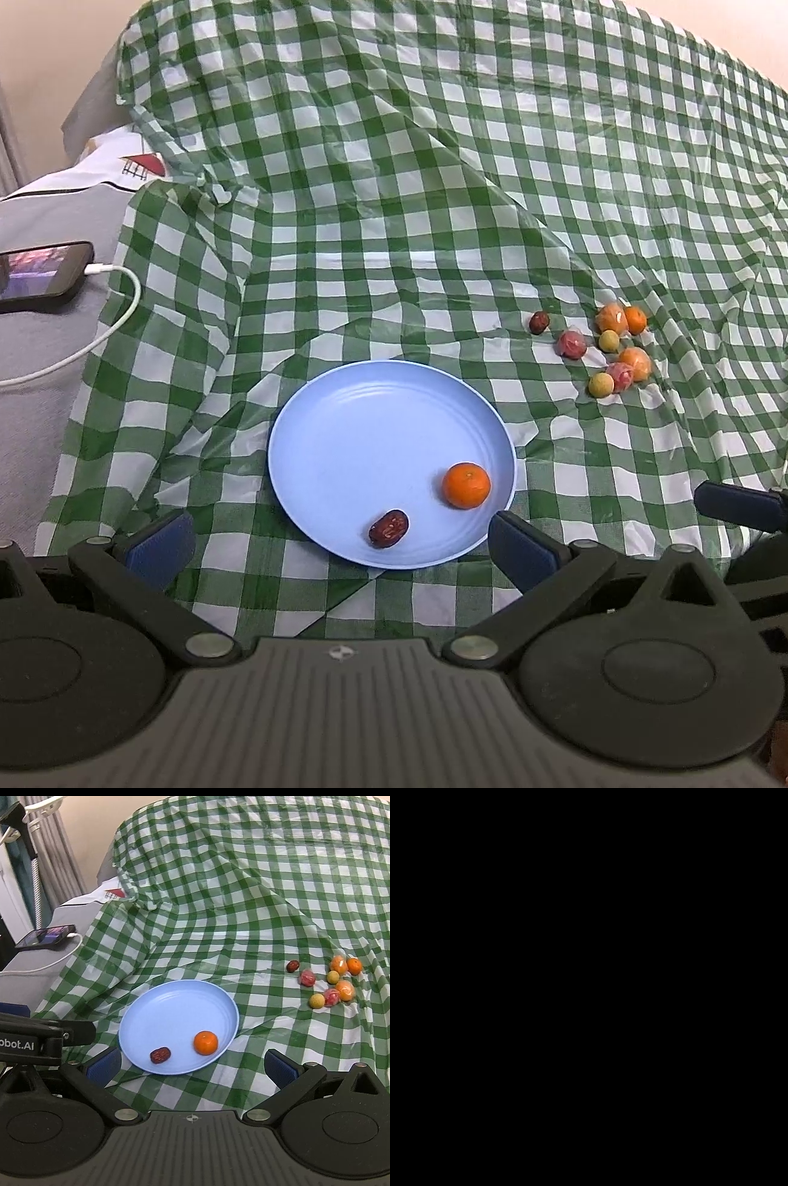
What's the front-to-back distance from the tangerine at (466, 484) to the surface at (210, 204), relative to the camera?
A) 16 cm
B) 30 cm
A
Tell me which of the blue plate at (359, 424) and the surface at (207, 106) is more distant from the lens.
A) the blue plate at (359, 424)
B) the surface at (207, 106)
B
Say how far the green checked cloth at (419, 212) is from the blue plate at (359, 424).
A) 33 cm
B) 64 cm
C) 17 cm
A
